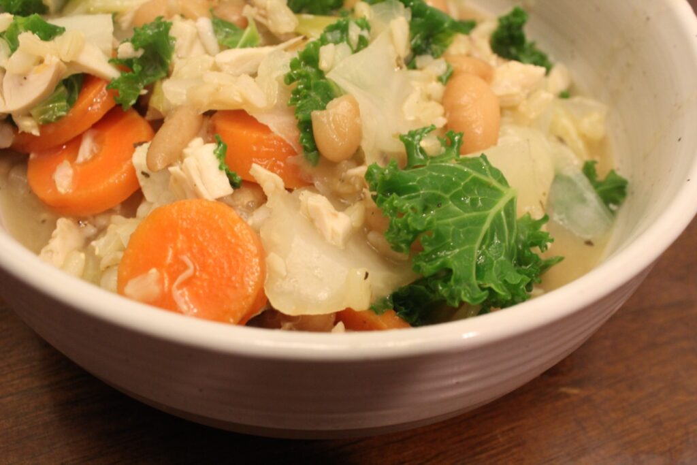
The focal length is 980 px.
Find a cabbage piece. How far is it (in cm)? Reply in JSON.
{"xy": [317, 261], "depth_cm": 18.1}
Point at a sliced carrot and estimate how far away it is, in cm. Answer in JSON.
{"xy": [197, 261], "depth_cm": 17.5}
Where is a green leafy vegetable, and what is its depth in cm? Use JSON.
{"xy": [456, 231], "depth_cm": 17.9}
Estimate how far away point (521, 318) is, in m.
0.15
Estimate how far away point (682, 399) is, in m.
0.21
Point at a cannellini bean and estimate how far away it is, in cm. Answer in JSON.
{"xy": [472, 111], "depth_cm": 20.7}
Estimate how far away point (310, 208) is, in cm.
18.6
